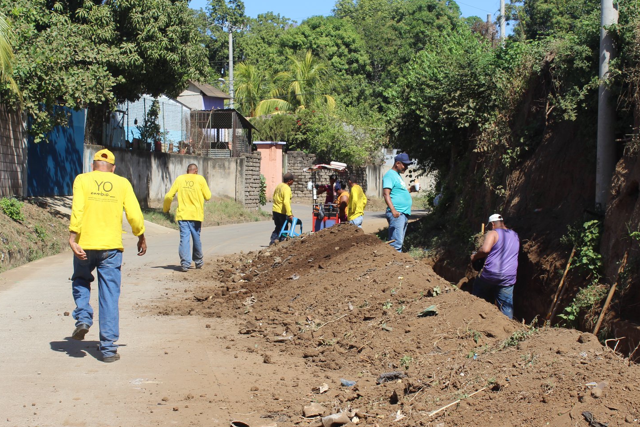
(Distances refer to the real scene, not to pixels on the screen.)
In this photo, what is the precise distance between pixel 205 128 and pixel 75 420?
3316 centimetres

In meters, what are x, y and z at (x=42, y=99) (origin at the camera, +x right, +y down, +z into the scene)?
(-6.62, -2.71, 17.52)

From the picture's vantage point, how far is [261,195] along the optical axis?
129 feet

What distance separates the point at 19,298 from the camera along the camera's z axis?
33.0 feet

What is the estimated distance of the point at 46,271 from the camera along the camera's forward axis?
1286 centimetres

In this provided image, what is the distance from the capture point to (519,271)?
35.4 ft

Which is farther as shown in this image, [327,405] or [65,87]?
[65,87]

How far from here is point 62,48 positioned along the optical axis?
18169 millimetres

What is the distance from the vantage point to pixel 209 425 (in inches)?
204

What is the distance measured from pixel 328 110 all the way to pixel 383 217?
50.3ft

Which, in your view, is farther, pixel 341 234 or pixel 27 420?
pixel 341 234

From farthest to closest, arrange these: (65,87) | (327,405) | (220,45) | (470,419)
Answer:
(220,45), (65,87), (327,405), (470,419)

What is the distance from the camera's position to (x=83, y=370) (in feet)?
21.3

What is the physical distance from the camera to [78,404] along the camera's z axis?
18.0 ft

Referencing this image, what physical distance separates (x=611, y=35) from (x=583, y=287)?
324 centimetres

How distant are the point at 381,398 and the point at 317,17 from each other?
2325 inches

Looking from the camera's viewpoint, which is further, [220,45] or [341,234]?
[220,45]

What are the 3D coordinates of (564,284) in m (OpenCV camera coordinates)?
(3.15, 0.91, 9.47)

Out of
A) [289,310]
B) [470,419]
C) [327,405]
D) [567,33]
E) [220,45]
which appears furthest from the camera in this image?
[220,45]

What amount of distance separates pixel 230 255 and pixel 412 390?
10.8 m

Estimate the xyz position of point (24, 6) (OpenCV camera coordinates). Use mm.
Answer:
(-7179, -5025, 17936)

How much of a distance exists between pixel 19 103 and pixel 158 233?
596cm

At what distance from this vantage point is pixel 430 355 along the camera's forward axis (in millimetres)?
6464
